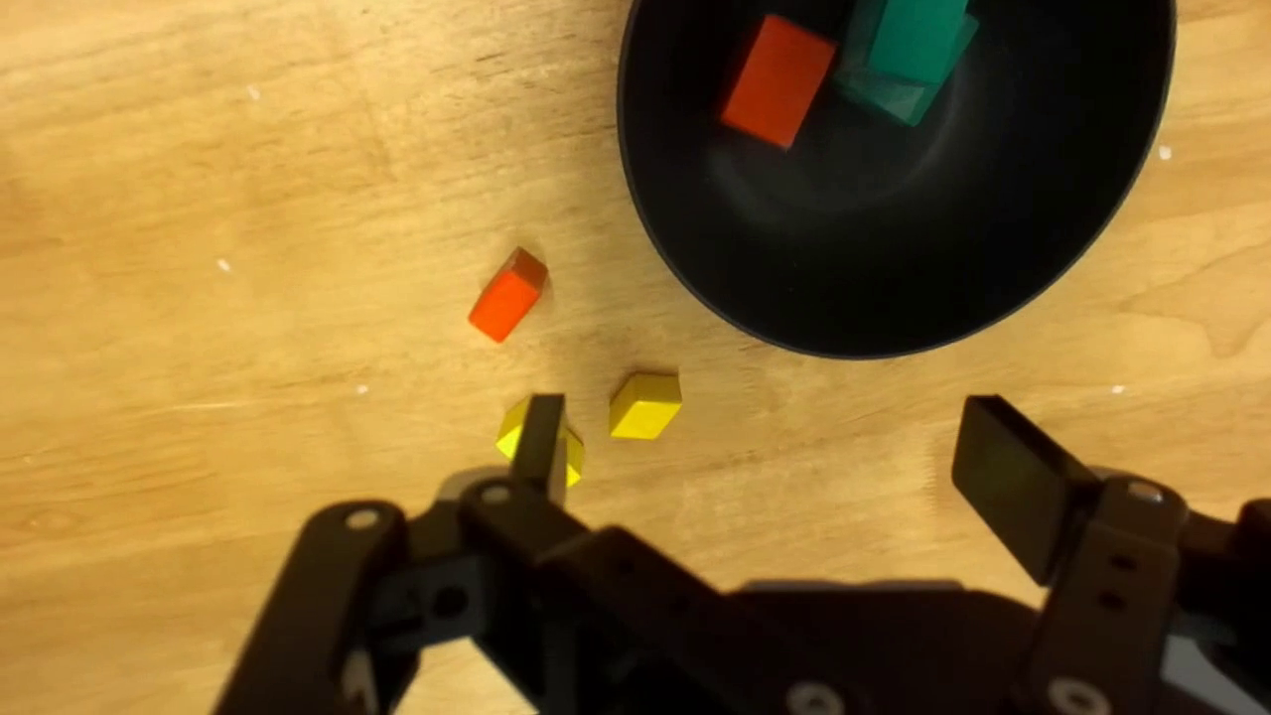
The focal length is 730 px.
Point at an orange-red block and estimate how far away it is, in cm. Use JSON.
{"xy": [507, 298], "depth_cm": 28.1}
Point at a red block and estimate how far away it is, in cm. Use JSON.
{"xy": [779, 80], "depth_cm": 24.5}
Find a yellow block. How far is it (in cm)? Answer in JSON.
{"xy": [645, 406], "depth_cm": 30.7}
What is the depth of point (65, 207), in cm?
29.7
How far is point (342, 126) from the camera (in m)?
0.287
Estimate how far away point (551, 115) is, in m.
0.287
